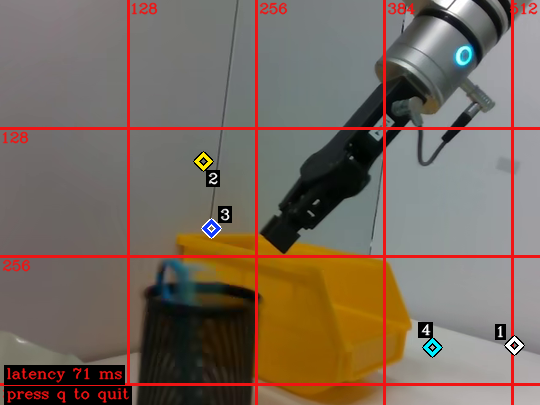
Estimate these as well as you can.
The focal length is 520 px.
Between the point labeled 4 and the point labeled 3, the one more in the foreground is the point labeled 3.
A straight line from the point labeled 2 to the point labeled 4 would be 15.1 inches long.
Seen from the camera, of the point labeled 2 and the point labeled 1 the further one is the point labeled 1.
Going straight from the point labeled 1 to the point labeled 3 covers 18.8 inches.
